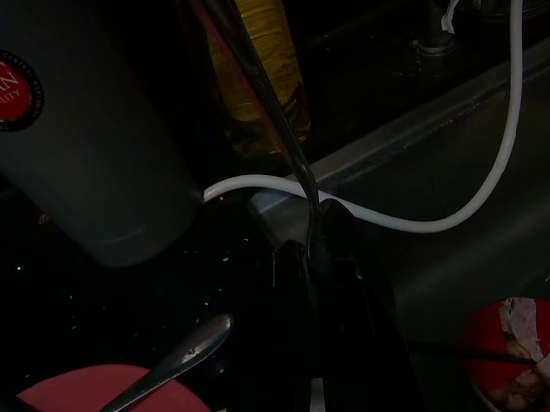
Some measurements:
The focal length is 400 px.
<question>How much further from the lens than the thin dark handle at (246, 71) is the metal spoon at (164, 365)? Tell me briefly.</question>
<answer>Something like 15.8 cm.</answer>
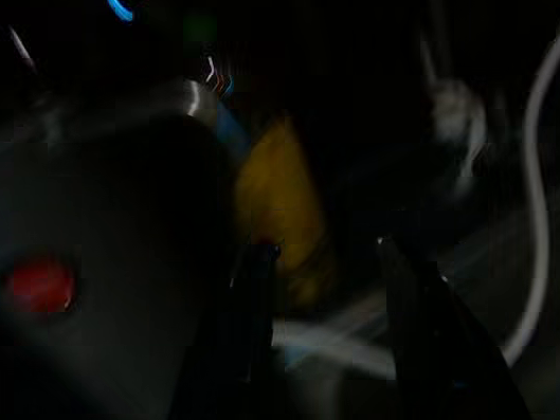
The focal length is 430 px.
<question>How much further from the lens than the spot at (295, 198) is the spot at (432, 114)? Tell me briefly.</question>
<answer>Something like 6.3 cm.</answer>
